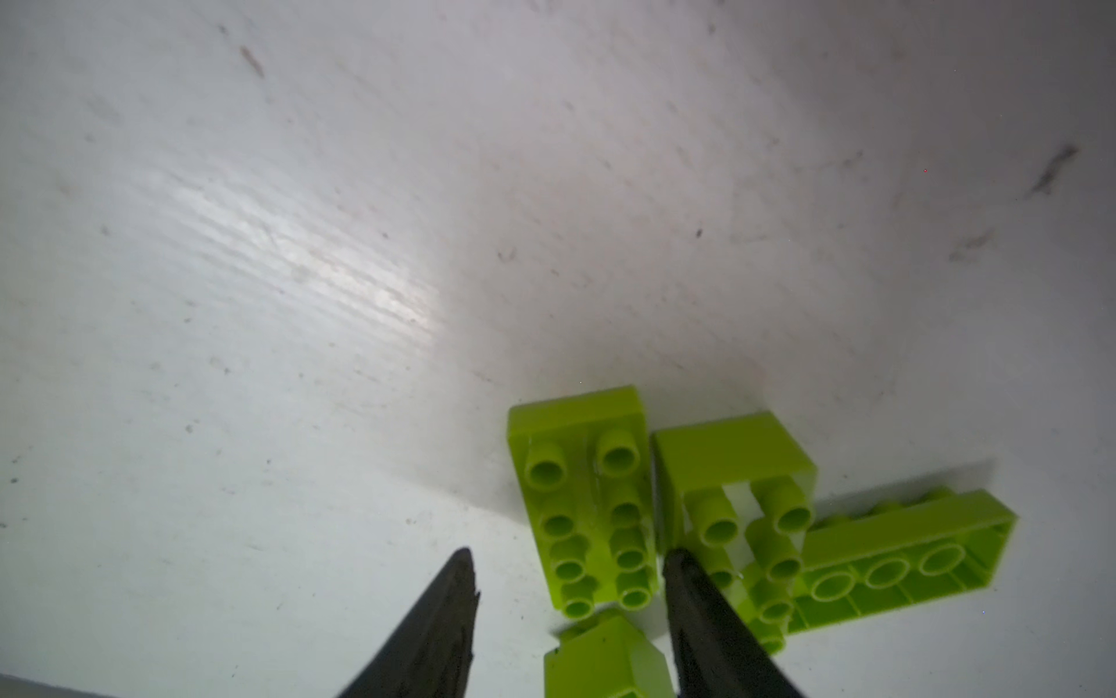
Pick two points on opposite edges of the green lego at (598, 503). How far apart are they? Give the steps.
True span ≈ 3.0 cm
Edge pixels: (528, 516), (650, 494)
Span in pixels = √((650 - 528)² + (516 - 494)²) = 124 px
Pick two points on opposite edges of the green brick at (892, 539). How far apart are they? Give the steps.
True span ≈ 3.2 cm
Edge pixels: (884, 502), (909, 605)
Span in pixels = √((909 - 884)² + (605 - 502)²) = 106 px
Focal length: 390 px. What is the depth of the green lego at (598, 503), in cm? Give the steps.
Depth = focal length · true span / span in pixels = 390 · 3.0 / 124 = 9.4 cm
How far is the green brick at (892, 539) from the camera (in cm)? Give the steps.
Depth = focal length · true span / span in pixels = 390 · 3.2 / 106 = 11.8 cm
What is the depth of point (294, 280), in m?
0.079
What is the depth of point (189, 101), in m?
0.065
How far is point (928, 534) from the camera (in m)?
0.107
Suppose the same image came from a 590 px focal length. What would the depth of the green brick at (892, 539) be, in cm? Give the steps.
Depth = focal length · true span / span in pixels = 590 · 3.2 / 106 = 17.8 cm
